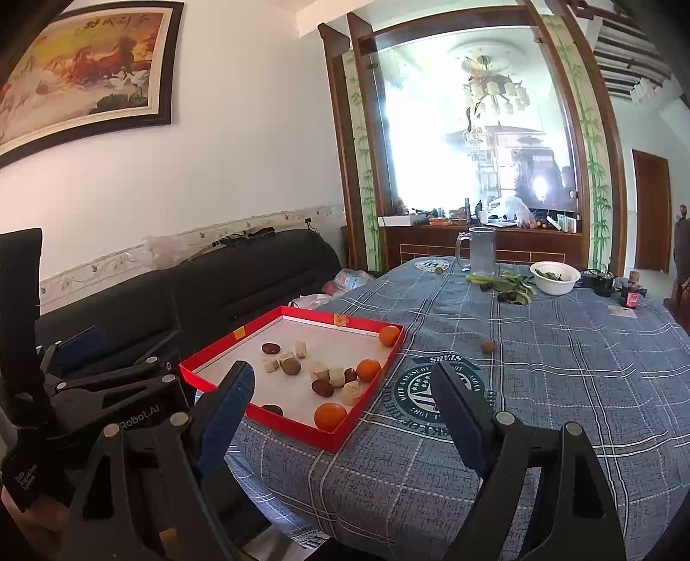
At what distance from the camera does the surface at (396, 321) appear? Use cm.
Seen from the camera, the surface at (396, 321) lies at a depth of 50.5 cm.

Estimate the camera's range to the surface at (189, 92). Use cm.
The picture puts the surface at (189, 92) at a depth of 91.1 cm.

Quick one: depth of the surface at (239, 222)? Use cm.
Looking through the camera, the surface at (239, 222) is about 133.6 cm away.

70 cm: is the surface at (323, 334) farther than that from the camera?
No.

Could you tell me how far apart the surface at (509, 222) and the surface at (435, 446) really are? Use cm.
Measured point to point, the surface at (509, 222) and the surface at (435, 446) are 133.1 cm apart.

How far is the surface at (189, 92) from the surface at (451, 125)? Use cm.
The segment joining the surface at (189, 92) and the surface at (451, 125) has a length of 147.2 cm.

I'd like to know how much farther the surface at (451, 125) is than the surface at (435, 446) from where the camera is. Use cm.
Along the optical axis, the surface at (451, 125) is offset behind the surface at (435, 446) by 102.9 cm.

What's the distance from my viewpoint to the surface at (509, 222)? Use cm.
The scene depth at the surface at (509, 222) is 116.2 cm.

